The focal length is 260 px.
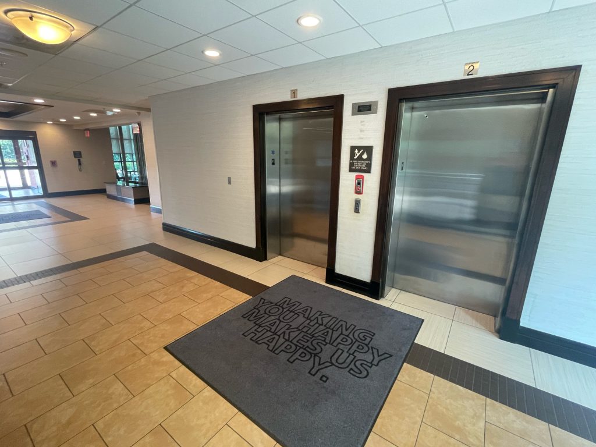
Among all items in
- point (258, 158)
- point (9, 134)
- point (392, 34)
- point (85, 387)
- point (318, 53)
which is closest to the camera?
point (85, 387)

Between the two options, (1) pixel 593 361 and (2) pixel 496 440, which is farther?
(1) pixel 593 361

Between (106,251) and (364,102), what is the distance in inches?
196

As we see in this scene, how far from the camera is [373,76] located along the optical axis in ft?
9.43

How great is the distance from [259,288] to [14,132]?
11525 millimetres

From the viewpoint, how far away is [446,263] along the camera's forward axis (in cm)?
316

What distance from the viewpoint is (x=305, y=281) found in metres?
3.76

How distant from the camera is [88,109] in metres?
6.73

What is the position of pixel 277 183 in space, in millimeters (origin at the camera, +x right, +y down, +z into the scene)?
(-341, -668, 4348)

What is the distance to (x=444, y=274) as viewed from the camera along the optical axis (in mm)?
3193

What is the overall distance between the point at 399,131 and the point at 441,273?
177 cm

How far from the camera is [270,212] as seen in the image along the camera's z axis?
172 inches

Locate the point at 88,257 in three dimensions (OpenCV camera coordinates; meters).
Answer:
(-3.56, 0.58, 4.48)

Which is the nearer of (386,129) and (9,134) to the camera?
(386,129)

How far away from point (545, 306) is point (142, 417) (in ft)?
11.2

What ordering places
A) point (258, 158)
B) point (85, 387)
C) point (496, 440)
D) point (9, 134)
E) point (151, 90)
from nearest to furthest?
point (496, 440) → point (85, 387) → point (258, 158) → point (151, 90) → point (9, 134)

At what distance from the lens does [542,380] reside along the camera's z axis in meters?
2.14

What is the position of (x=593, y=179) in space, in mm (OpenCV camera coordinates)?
(2336, -348, 2084)

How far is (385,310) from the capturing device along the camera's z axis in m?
3.06

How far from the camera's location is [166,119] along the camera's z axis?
5.24m

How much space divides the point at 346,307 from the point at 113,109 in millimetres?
7409

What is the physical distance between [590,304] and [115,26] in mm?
4883

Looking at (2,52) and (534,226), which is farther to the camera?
(2,52)
